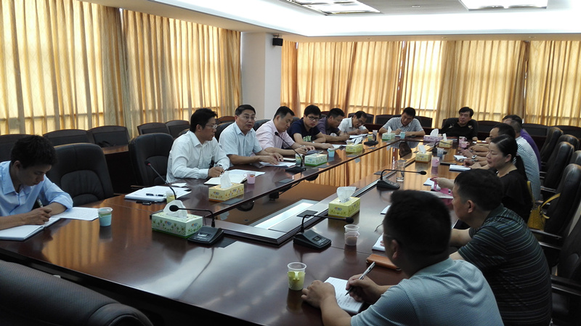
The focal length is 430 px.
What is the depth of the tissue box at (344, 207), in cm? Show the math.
Opposite edges: (328, 208), (360, 206)
Real span parallel to the image plane ≈ 18.1 cm
Span in the image = √((360 - 328)² + (208 - 206)²) = 32 px
Depth = focal length × real span / span in the image = 430 × 18.1 / 32 = 243.2 cm
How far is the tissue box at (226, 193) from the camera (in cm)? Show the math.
Opposite edges: (208, 194), (244, 190)
Real span parallel to the image plane ≈ 23.0 cm
Span in the image = √((244 - 208)² + (194 - 190)²) = 36 px
Depth = focal length × real span / span in the image = 430 × 23.0 / 36 = 274.7 cm
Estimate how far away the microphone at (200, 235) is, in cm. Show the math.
Opposite edges: (169, 206), (222, 237)
Real span parallel to the image plane ≈ 27.2 cm
Span in the image = √((222 - 169)² + (237 - 206)²) = 61 px
Depth = focal length × real span / span in the image = 430 × 27.2 / 61 = 191.7 cm
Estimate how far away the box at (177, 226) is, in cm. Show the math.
Opposite edges: (151, 221), (203, 225)
Real span parallel to the image plane ≈ 26.7 cm
Span in the image = √((203 - 151)² + (225 - 221)²) = 52 px
Depth = focal length × real span / span in the image = 430 × 26.7 / 52 = 220.8 cm
